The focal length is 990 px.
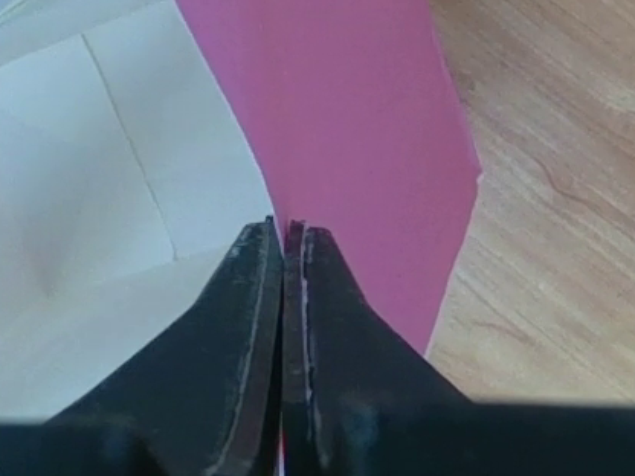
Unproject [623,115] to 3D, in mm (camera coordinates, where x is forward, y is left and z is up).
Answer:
(414, -128, 52)

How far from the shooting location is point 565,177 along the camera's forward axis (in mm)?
423

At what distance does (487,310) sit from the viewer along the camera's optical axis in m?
0.44

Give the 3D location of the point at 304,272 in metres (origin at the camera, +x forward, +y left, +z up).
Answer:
(0.121, 0.002, -0.004)

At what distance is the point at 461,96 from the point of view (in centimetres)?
41.9

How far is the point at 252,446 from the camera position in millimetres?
74

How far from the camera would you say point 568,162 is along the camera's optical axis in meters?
0.42

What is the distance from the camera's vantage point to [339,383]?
0.09m

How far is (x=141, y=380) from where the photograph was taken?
0.09 meters

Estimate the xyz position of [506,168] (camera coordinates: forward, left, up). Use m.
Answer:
(0.424, -0.080, 0.030)

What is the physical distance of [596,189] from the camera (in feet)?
1.39

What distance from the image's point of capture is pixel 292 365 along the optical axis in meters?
0.09
